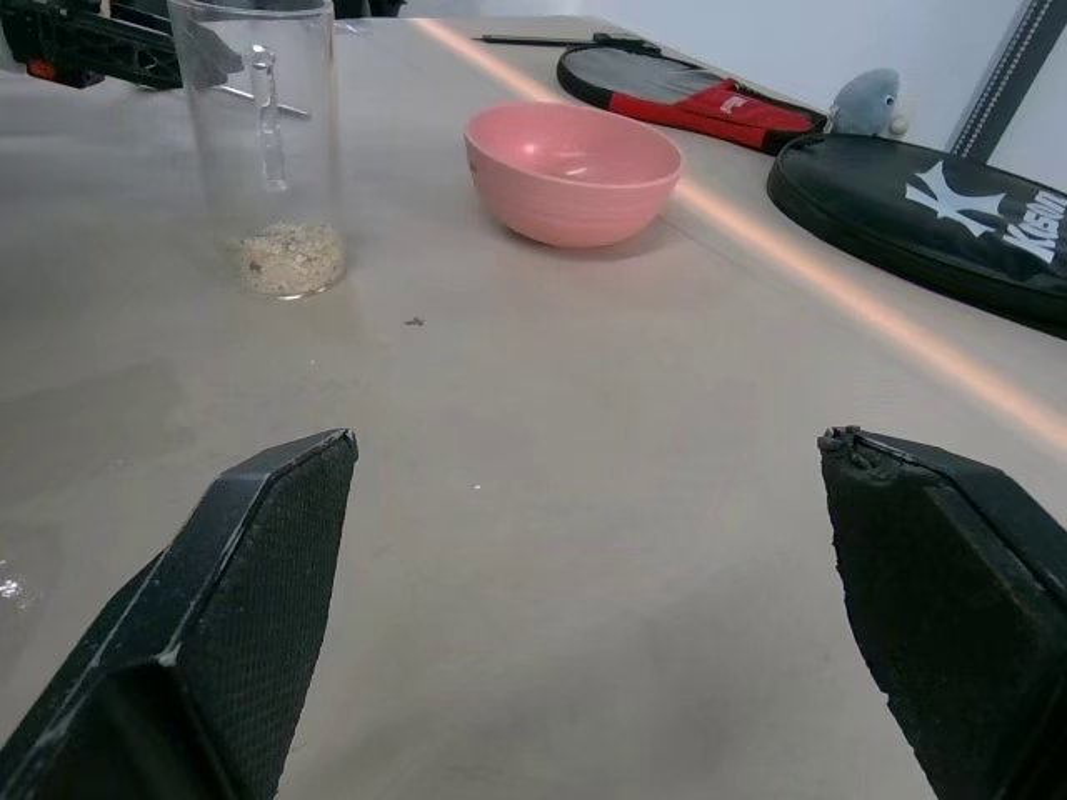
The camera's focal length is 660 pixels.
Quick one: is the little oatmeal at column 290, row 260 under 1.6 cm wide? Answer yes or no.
No.

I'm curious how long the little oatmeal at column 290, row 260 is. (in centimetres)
5

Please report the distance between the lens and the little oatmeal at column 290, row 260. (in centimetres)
33

